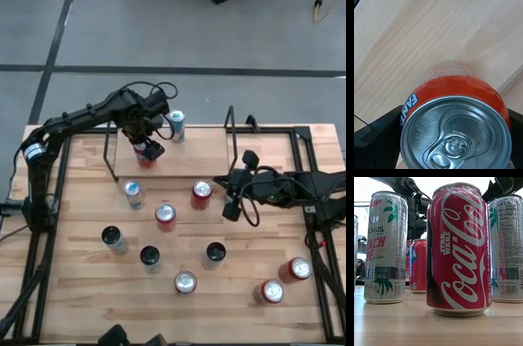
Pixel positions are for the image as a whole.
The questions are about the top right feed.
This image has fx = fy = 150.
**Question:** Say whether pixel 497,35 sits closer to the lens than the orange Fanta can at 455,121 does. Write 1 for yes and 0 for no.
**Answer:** 0

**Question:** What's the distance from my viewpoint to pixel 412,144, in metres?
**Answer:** About 0.077 m from the camera.

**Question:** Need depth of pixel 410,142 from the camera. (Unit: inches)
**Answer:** I'd say 3.0 in.

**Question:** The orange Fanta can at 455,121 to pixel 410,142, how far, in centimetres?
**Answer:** roughly 2.6 cm

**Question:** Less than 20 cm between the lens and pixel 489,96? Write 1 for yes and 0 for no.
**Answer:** 1

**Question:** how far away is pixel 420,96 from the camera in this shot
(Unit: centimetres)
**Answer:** Roughly 7.6 cm from the viewpoint.

